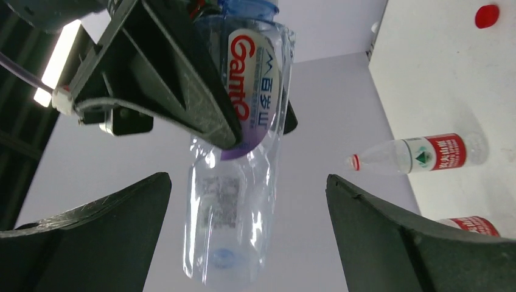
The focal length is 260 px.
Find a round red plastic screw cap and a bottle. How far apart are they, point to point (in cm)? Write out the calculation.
Round red plastic screw cap: at (488, 13), depth ~ 39.1 cm
Bottle: at (403, 156), depth ~ 45.5 cm
Offset across the image ~ 23.5 cm
Depth offset = 45.5 - 39.1 = 6.4 cm
Straight-line distance = sqrt(offset across the image**2 + depth offset**2) = sqrt(23.5**2 + 6.4**2) = 24.4 cm
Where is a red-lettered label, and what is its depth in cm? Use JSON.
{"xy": [475, 224], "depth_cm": 39.6}
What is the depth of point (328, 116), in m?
0.877
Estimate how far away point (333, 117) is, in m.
0.875
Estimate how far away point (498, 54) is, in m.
0.392
